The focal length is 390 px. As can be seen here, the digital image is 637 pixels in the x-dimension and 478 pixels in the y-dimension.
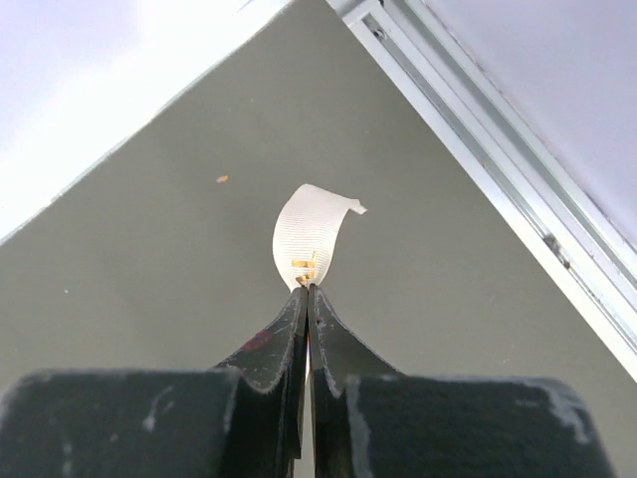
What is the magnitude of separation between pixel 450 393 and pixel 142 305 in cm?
30.0

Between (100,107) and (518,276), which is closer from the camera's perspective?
(518,276)

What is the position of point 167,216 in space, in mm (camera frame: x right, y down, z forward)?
(-114, -20, 295)

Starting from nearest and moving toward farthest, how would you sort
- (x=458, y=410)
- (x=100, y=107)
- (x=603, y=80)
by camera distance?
(x=458, y=410) < (x=603, y=80) < (x=100, y=107)

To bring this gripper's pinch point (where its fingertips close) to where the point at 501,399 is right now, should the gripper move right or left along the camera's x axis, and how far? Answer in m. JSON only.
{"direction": "right", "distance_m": 0.019}

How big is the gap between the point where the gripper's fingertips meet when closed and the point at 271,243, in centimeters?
13.9

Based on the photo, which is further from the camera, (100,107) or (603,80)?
(100,107)

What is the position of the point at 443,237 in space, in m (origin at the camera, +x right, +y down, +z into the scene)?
(0.086, -0.003, 0.268)

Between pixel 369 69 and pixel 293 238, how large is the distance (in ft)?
0.573

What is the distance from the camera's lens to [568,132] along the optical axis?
0.854ft

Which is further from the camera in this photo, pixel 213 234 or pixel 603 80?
pixel 213 234

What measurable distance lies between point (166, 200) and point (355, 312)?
0.540 ft

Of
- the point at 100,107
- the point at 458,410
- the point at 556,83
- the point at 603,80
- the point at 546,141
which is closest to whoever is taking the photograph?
the point at 458,410

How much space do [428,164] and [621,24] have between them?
0.398 ft

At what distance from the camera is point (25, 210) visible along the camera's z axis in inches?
12.34

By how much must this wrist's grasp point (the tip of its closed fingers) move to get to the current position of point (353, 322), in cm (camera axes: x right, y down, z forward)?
(2.9, 3.6, 12.4)

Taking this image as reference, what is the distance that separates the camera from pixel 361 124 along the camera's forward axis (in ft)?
0.918

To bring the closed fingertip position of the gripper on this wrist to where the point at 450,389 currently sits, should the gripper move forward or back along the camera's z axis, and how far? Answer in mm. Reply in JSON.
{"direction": "back", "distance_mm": 116}

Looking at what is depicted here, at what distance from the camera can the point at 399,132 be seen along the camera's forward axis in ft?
0.906

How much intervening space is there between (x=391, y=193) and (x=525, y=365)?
0.478ft

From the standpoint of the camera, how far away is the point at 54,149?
11.86 inches

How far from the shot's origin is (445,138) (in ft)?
0.891

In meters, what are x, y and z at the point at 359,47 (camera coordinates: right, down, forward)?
(0.030, -0.143, 0.284)

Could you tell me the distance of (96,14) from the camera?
237mm

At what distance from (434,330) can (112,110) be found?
0.291 meters

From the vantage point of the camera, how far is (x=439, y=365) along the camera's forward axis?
26.4cm

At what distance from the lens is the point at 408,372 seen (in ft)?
0.873
